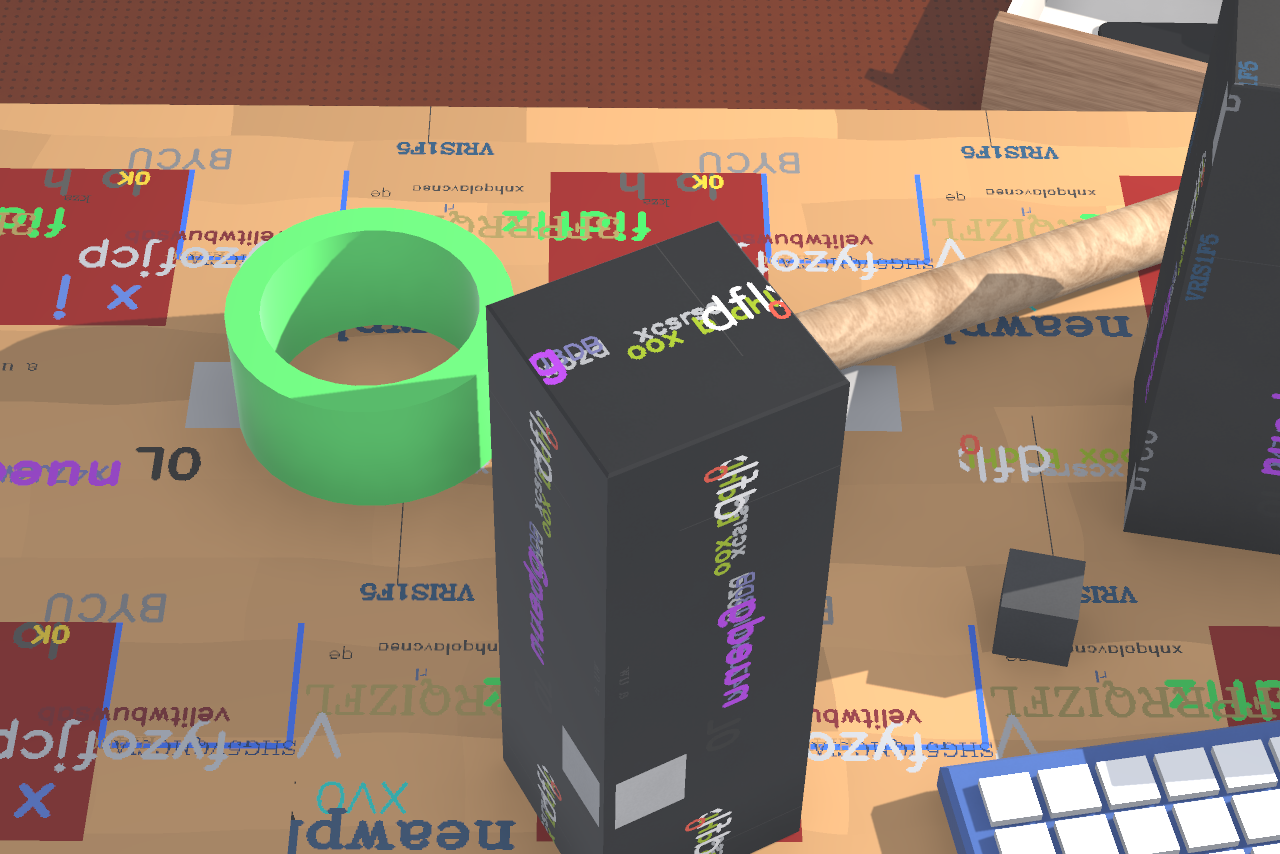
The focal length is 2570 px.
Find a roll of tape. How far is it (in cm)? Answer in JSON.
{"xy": [346, 293], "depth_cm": 93.6}
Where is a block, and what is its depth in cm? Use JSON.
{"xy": [1039, 607], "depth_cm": 83.5}
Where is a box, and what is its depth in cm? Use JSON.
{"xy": [661, 547], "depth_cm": 66.1}
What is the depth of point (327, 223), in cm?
91.7
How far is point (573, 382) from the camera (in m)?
0.650
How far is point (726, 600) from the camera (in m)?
0.693
